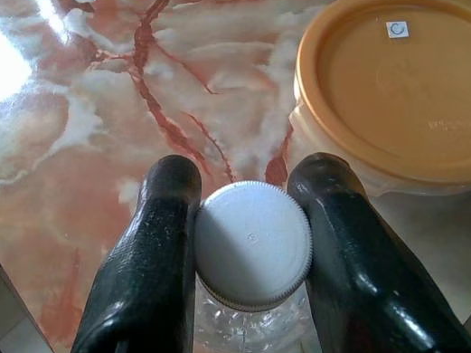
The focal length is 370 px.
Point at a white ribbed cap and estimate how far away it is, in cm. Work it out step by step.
Pixel: (253, 241)
Edge pixels: (253, 181), (253, 310)
Apparent size = 310 - 181 = 129 px
Actual size ≈ 2.9 cm
Distance from the camera = focal length * actual size / apparent size = 370 * 2.9 / 129 = 8.3 cm
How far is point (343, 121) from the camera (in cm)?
18.5
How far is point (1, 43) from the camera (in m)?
0.305
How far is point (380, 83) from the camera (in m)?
0.198
